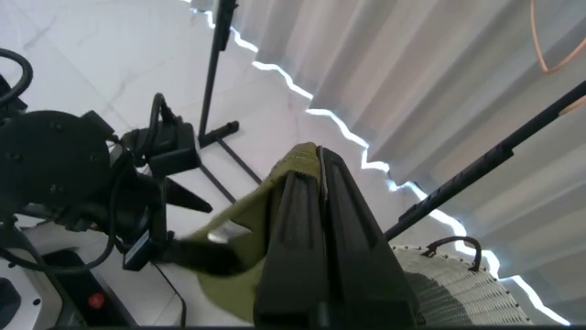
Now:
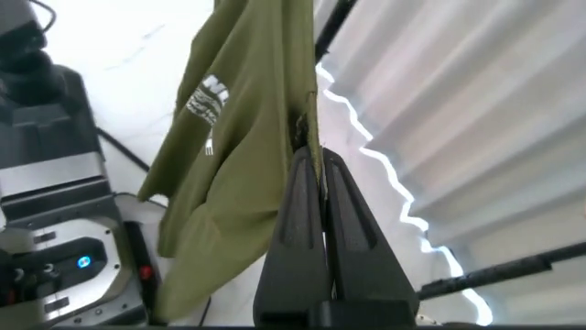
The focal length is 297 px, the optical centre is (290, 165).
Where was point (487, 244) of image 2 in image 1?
[446, 165]
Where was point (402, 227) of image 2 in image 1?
[366, 174]
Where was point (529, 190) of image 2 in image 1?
[469, 101]
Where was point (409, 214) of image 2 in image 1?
[368, 159]
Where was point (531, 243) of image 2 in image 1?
[483, 151]
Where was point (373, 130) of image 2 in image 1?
[312, 89]
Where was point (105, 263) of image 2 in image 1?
[20, 302]
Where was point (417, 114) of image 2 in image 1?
[350, 59]
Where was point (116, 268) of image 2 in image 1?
[37, 303]
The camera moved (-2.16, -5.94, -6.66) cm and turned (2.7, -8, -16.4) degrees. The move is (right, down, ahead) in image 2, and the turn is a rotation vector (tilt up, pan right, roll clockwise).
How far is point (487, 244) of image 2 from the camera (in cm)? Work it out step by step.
Match in image 1: (446, 165)
Lens distortion: small
Corrected for the turn = (446, 165) rotated by (-2.7, 8, 16.4) degrees = (495, 234)
Disparity in y = 234 − 244 = -10 px
Pixels from centre = 234 − 165 = 69 px
Depth = (focal length × move down − pixels from centre × move ahead) ÷ disparity = (297 × (-5.94) − 69 × (-6.66)) ÷ (-10) = (-1764.18 − (-459.54)) ÷ (-10) = -1304.64 ÷ (-10) = 130.5 cm
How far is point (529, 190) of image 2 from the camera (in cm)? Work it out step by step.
Match in image 1: (469, 101)
Lens distortion: small
Corrected for the turn = (469, 101) rotated by (-2.7, 8, 16.4) degrees = (540, 174)
Disparity in y = 174 − 190 = -16 px
Pixels from centre = 174 − 165 = 9 px
Depth = (focal length × move down − pixels from centre × move ahead) ÷ disparity = (297 × (-5.94) − 9 × (-6.66)) ÷ (-16) = (-1764.18 − (-59.94)) ÷ (-16) = -1704.24 ÷ (-16) = 106.5 cm
